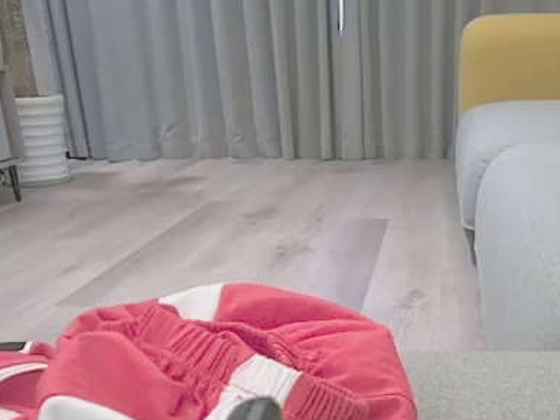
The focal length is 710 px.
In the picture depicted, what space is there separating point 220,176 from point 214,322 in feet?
9.964

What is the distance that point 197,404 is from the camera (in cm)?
22.8

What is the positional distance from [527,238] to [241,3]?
10.292ft

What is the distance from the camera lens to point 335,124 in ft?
12.569

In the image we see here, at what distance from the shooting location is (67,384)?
0.697ft

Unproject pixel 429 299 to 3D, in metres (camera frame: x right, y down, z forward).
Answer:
(0.346, 0.203, 1.627)

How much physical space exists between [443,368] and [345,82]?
345.1cm

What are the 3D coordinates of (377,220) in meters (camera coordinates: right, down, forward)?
(0.333, 0.032, 2.449)

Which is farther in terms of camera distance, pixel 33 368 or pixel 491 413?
pixel 491 413

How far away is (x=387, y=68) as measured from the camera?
3.727 m

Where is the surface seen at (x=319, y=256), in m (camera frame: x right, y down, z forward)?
(0.114, 0.131, 2.054)

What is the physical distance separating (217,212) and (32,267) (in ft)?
2.421

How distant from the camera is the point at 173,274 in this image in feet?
6.344

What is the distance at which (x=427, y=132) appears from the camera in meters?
3.734

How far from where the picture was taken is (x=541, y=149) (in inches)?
56.03

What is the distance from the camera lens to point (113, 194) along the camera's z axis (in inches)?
123.29

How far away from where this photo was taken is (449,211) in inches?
99.90

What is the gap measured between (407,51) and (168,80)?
122.7 cm

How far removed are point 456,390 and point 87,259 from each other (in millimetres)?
1892
